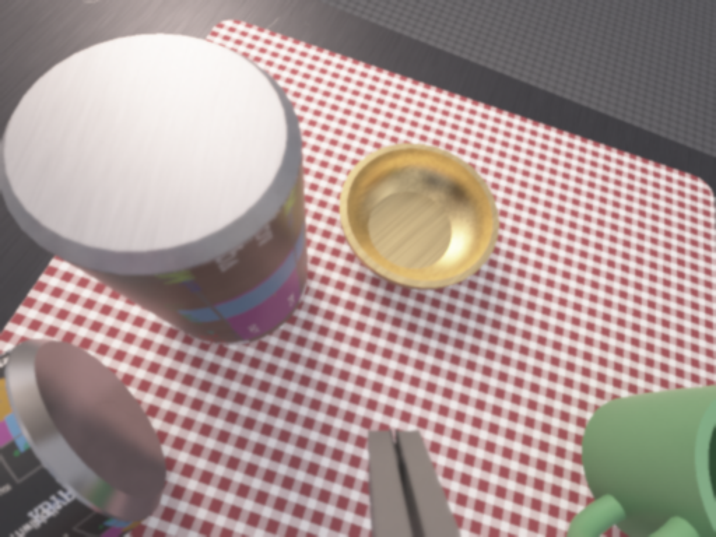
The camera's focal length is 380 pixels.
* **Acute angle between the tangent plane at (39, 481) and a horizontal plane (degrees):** 23 deg
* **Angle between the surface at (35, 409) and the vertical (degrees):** 44 deg
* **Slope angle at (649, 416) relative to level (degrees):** 88 deg
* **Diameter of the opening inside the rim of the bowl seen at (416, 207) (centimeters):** 7.5 cm
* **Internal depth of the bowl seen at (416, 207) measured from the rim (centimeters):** 2.1 cm
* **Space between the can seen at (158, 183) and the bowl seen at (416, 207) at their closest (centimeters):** 1.9 cm
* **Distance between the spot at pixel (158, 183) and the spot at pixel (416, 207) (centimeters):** 15.1 cm
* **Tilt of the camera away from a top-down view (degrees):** 21 deg
